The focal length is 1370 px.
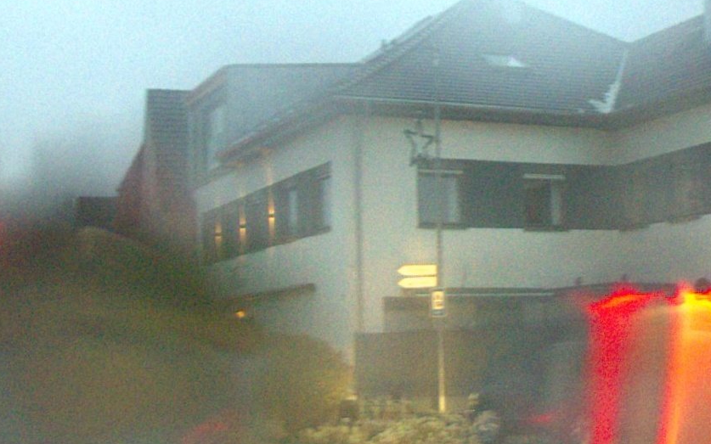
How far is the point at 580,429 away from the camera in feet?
68.3

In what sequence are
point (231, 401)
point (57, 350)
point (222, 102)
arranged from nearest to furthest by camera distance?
1. point (231, 401)
2. point (57, 350)
3. point (222, 102)

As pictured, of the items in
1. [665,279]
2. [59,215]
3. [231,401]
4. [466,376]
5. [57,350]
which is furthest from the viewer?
[59,215]

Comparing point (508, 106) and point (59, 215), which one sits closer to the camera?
point (508, 106)

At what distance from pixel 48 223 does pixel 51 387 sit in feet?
156

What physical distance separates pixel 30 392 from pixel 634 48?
3174 centimetres

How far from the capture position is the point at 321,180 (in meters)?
36.8

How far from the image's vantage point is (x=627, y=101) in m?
36.5

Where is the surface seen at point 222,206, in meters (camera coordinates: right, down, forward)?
(-4.35, -0.46, 45.34)

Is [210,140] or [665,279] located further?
[210,140]

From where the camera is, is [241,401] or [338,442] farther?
[338,442]

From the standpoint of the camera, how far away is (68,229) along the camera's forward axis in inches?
2356

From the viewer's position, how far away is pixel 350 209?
3444 cm

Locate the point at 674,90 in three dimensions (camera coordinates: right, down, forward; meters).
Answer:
(7.87, -3.11, 33.87)

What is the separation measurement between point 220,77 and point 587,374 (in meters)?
25.4

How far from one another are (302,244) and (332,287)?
255 centimetres

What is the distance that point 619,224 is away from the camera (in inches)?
1455

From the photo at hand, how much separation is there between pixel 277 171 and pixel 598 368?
66.2ft

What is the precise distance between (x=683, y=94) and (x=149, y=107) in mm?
29119

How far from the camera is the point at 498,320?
117ft

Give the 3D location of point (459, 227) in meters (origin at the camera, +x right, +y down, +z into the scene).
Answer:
(2.69, 0.14, 35.53)

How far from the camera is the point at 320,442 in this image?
1305cm

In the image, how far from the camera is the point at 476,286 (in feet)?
116
